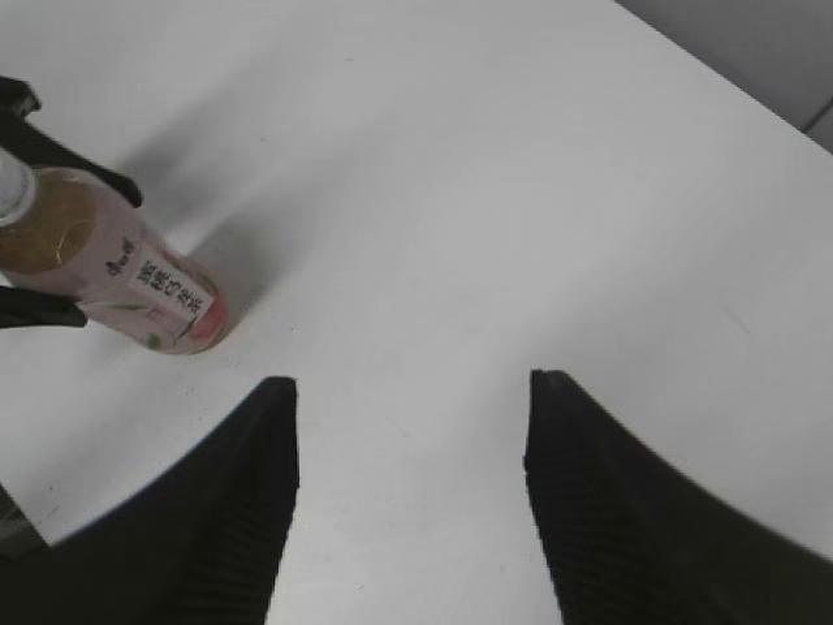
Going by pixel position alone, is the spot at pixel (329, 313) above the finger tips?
yes

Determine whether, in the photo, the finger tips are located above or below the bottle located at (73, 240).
below

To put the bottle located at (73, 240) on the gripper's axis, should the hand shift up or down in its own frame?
down

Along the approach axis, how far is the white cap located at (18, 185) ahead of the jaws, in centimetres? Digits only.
15.9

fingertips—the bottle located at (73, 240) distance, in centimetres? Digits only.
22.6

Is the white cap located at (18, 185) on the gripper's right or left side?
left

